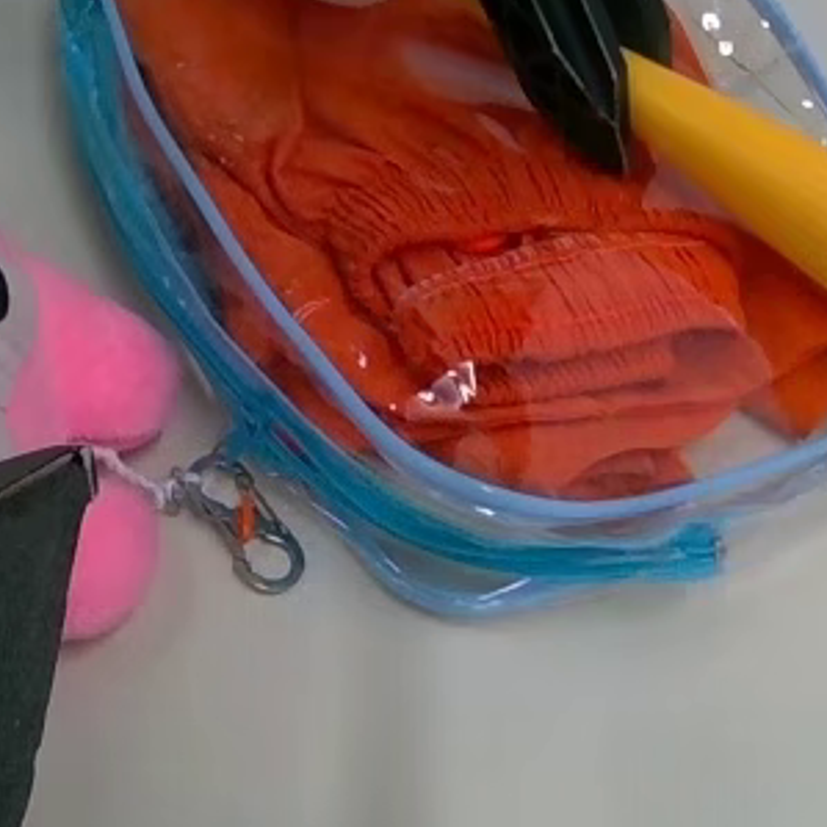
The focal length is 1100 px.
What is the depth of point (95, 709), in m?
0.22
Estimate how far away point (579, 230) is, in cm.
27.5
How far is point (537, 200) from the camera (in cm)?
27.8
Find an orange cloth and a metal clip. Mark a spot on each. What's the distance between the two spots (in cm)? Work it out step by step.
Orange cloth: at (549, 322), depth: about 25.4 cm
Metal clip: at (250, 524), depth: about 24.4 cm
Gap across the image: about 8.1 cm
Depth gap = 25.4 - 24.4 = 1.0 cm
Straight-line distance = sqrt(gap across the image^2 + depth gap^2) = sqrt(8.1^2 + 1.0^2) = 8.2 cm
